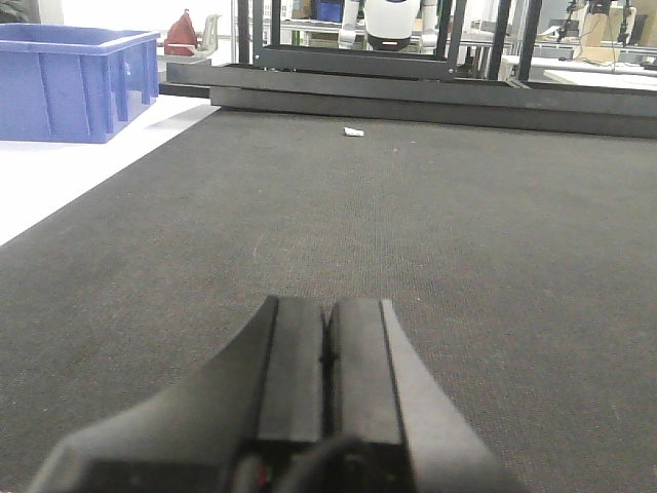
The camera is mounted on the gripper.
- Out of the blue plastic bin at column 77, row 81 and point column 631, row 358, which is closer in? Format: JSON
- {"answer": "point column 631, row 358"}
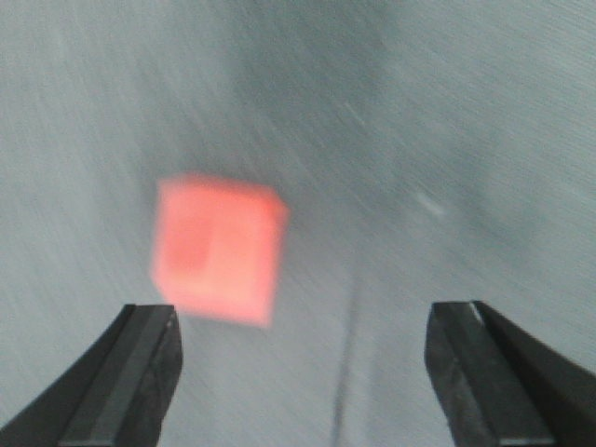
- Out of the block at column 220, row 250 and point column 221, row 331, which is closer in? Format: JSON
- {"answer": "block at column 220, row 250"}
